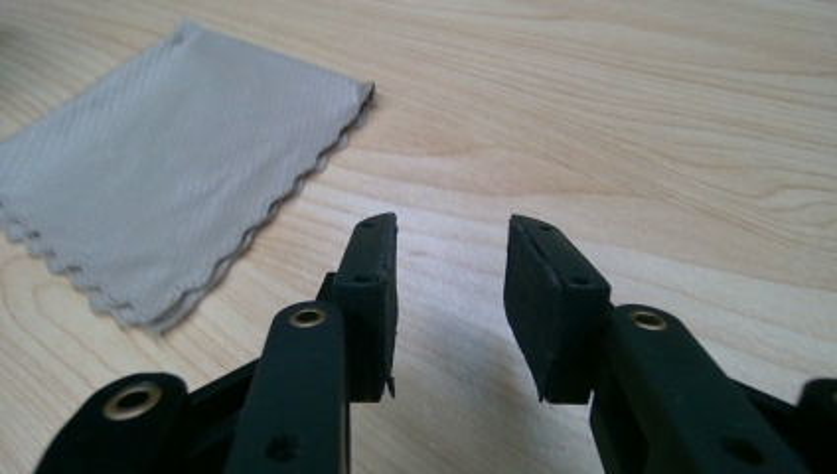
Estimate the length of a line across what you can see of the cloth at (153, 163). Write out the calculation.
True span ≈ 13.4 cm
Opposite edges: (55, 272), (258, 48)
Apparent span = √((258 − 55)² + (272 − 48)²) = 302 px
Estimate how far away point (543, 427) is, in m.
0.109
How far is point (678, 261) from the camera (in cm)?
13.1
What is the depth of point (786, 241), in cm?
13.1
